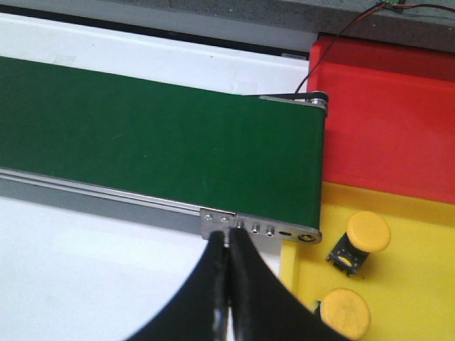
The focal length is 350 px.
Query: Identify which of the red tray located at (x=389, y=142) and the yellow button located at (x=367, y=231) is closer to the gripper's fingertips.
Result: The yellow button
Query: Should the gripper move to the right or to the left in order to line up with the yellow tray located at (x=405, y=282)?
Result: Right
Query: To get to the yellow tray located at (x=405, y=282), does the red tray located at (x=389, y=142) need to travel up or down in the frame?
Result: Down
